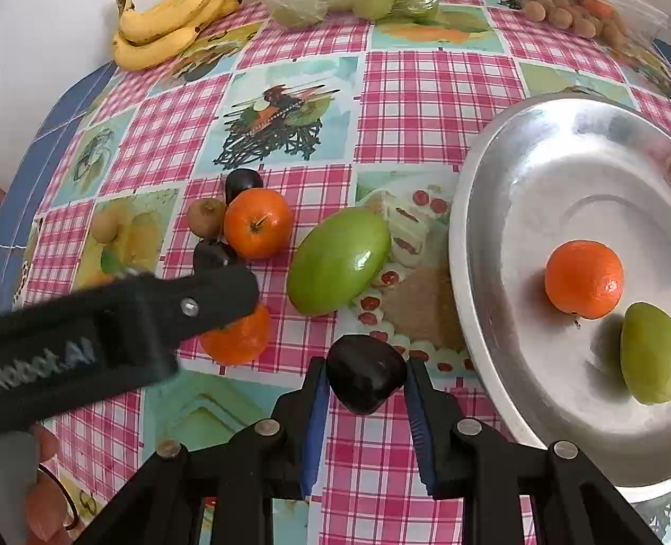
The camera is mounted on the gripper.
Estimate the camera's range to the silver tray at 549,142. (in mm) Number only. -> 157
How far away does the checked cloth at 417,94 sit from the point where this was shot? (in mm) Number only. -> 202
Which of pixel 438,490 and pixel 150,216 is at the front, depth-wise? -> pixel 438,490
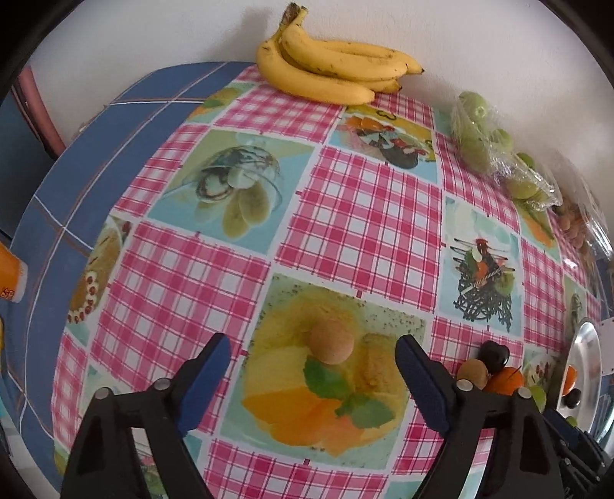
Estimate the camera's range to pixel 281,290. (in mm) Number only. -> 153
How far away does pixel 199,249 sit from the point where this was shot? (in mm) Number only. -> 157
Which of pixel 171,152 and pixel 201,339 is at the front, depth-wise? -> pixel 201,339
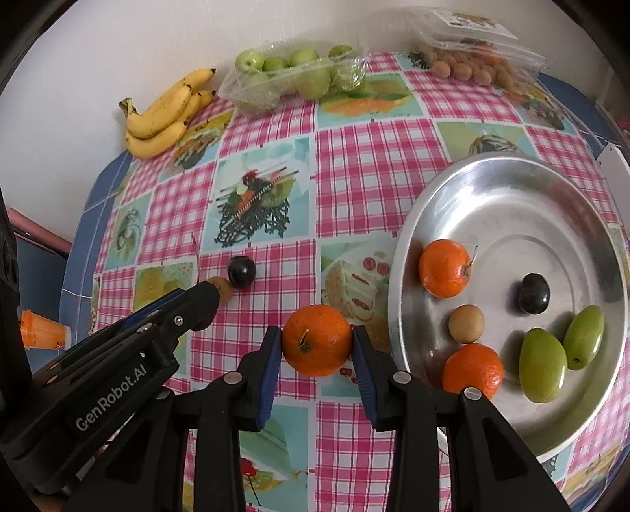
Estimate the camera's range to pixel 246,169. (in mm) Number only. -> 241
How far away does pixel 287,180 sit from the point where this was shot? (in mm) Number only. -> 220
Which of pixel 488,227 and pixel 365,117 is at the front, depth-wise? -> pixel 488,227
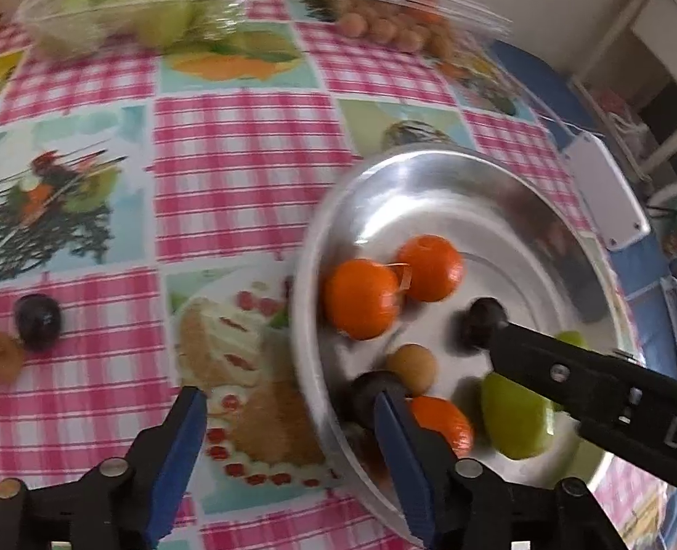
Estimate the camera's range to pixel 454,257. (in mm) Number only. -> 191
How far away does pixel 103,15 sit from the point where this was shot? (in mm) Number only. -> 177
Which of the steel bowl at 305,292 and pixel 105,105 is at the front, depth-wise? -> steel bowl at 305,292
